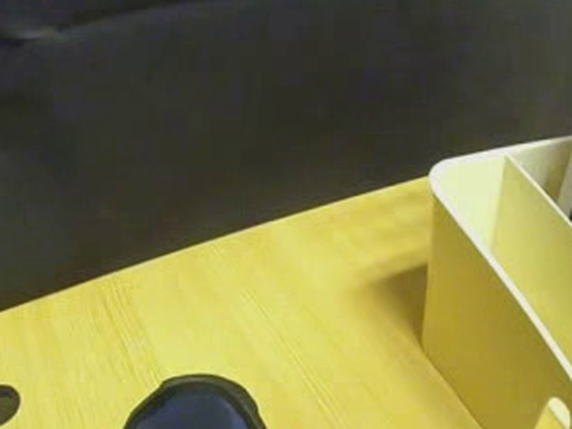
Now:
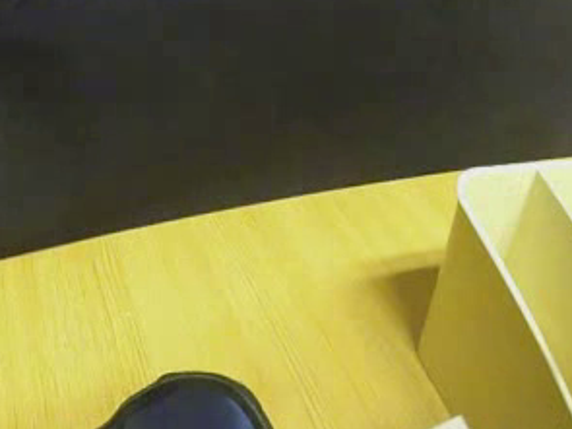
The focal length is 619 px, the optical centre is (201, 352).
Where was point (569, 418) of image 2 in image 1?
[567, 380]
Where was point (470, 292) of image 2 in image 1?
[459, 278]
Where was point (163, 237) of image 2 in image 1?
[167, 268]
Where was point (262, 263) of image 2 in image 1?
[264, 281]
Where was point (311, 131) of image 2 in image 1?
[291, 150]
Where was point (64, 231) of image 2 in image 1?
[73, 271]
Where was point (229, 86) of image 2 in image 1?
[207, 116]
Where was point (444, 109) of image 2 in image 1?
[415, 114]
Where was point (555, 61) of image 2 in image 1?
[512, 53]
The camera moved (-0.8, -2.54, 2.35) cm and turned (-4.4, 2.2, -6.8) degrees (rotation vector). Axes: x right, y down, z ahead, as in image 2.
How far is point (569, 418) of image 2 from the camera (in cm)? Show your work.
Same point in image 1: (567, 380)
Lens distortion: too large to triangulate
Estimated depth ≈ 33.3 cm
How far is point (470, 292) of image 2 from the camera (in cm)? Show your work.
Same point in image 1: (459, 278)
Lens distortion: too large to triangulate
Estimated depth ≈ 42.4 cm
